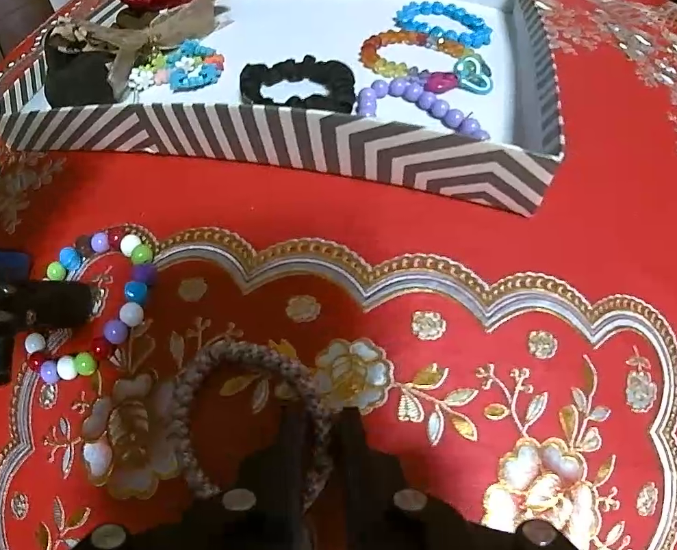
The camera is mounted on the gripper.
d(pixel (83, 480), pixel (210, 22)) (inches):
11.4
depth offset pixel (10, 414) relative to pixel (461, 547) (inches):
2.7
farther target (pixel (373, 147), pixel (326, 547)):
pixel (373, 147)
